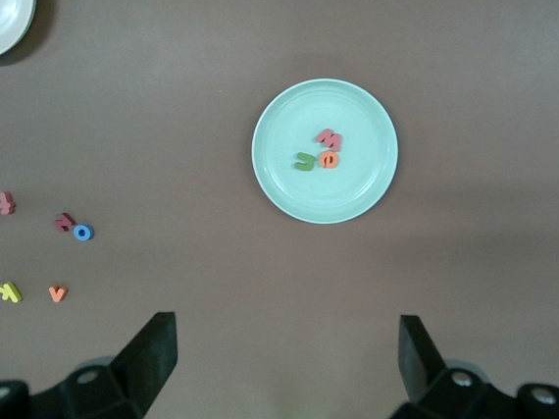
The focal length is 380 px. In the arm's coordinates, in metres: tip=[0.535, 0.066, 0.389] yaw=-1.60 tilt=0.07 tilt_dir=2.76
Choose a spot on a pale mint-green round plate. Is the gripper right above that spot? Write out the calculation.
Pale mint-green round plate: at (321, 195)
Going straight down, the gripper lands at: (312, 178)
Error right in the picture ~ 0.013 m
Error up in the picture ~ -0.025 m
Picture right, in the arm's axes = (cos(yaw), sin(yaw)) = (cos(-1.60), sin(-1.60)) = (-0.029, -1.000)
Picture up, in the arm's axes = (-sin(yaw), cos(yaw)) = (1.000, -0.029)
Move = error right * picture right + error up * picture up = 0.013 * (-0.029, -1.000) + (-0.025) * (1.000, -0.029) = (-0.025, -0.012) m
Goal = tip + move = (0.535, 0.066) + (-0.025, -0.012) = (0.510, 0.054) m
Distance to move = sqrt((-0.025)**2 + (-0.012)**2) = 0.028 m
Lined up (within 0.02 m)? 0.028 >= 0.02, so no
